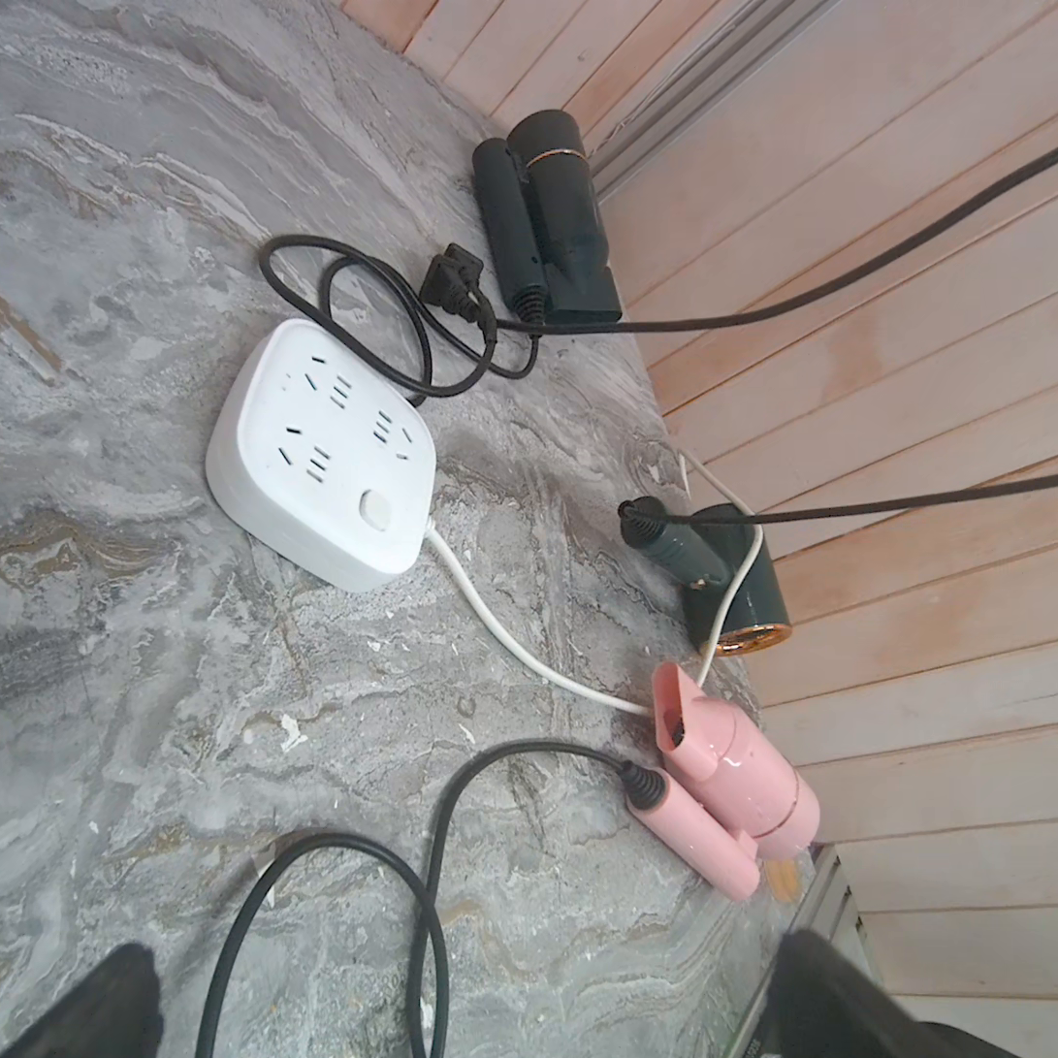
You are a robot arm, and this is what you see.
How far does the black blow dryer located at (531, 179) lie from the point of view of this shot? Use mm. 501 millimeters.
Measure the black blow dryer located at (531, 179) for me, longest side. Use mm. 158 millimeters.
